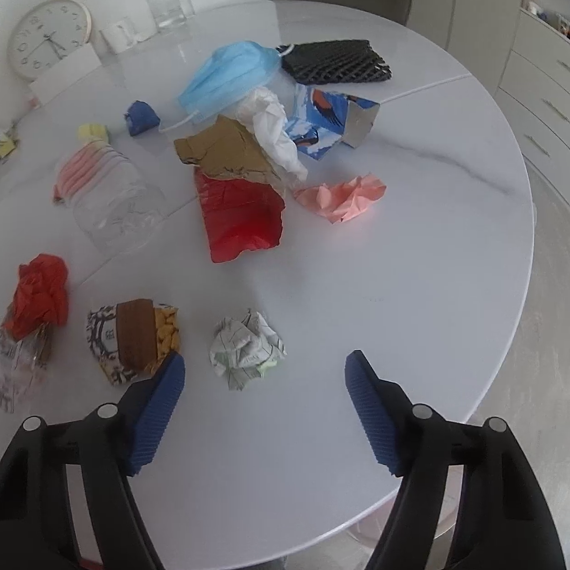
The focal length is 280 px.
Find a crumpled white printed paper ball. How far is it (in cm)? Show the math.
Pixel: (247, 349)
Edges: (214, 370), (270, 326)
Span in pixels = √((270 - 214)² + (370 - 326)²) = 71 px
Real span ≈ 3.7 cm
Distance from the camera = focal length · real span / span in pixels = 280 · 3.7 / 71 = 14.6 cm
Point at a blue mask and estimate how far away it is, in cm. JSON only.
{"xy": [229, 75], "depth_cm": 22.7}
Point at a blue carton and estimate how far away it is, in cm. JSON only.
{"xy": [329, 120], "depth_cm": 17.9}
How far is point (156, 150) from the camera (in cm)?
24.3
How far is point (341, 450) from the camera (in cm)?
12.9
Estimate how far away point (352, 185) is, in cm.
16.7
